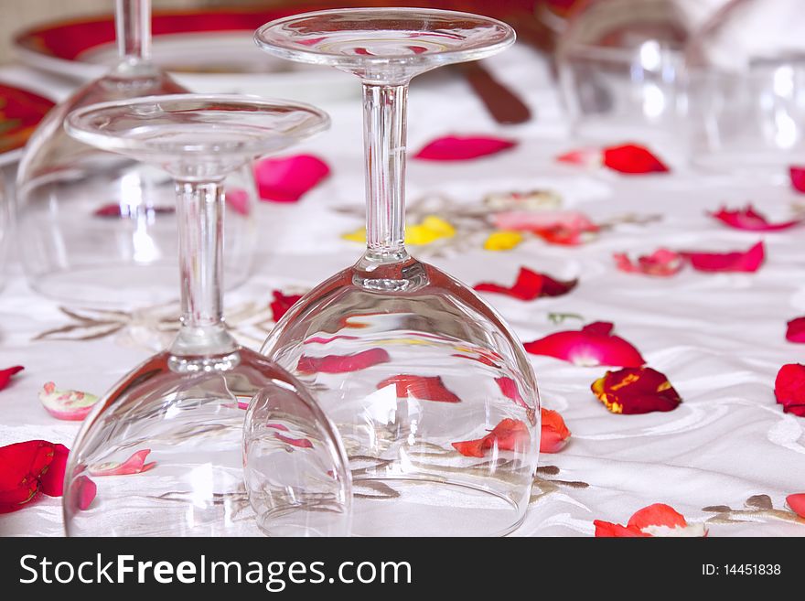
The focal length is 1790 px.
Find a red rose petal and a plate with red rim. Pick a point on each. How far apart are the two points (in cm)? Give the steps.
Red rose petal: at (588, 347), depth ≈ 62.0 cm
Plate with red rim: at (187, 52), depth ≈ 101.4 cm
Offset across the image ≈ 24.3 cm
Depth offset = 101.4 − 62.0 = 39.4 cm
Straight-line distance = √(offset across the image² + depth offset²) = √(24.3² + 39.4²) = 46.3 cm
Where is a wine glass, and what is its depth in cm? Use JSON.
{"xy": [407, 312], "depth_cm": 50.2}
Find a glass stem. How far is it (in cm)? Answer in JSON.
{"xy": [201, 278], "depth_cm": 46.1}
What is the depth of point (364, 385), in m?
0.511
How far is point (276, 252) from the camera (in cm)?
75.1
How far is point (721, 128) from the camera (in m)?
0.910
